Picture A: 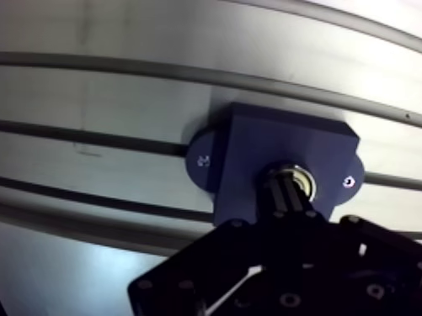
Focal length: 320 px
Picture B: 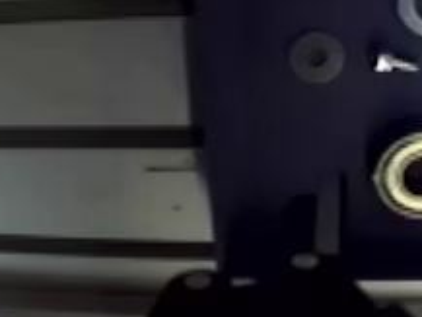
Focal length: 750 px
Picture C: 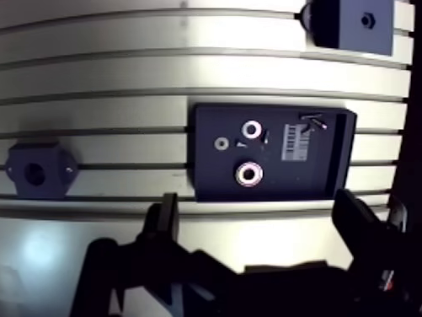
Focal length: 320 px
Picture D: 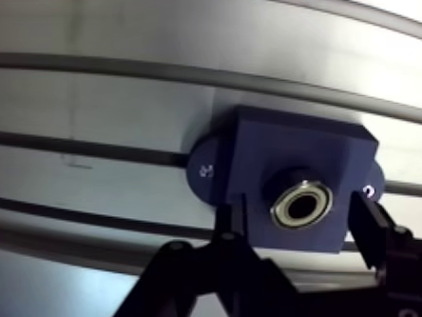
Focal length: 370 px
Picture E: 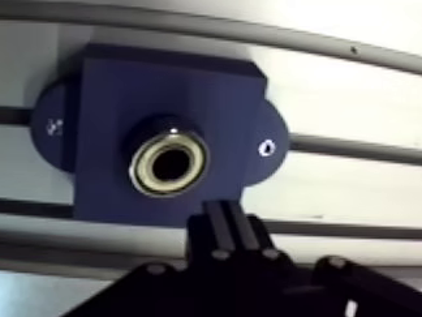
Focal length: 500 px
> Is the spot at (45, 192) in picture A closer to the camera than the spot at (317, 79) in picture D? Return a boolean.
False
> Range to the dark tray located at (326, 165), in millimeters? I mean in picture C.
~437 millimetres
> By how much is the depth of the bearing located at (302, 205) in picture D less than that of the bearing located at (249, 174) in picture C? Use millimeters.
249 millimetres
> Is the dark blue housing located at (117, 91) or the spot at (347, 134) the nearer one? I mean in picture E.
The dark blue housing located at (117, 91)
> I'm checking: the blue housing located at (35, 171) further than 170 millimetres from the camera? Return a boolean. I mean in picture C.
True
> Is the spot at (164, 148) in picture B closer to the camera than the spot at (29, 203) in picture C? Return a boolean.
True
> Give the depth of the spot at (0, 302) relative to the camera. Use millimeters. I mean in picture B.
~320 millimetres
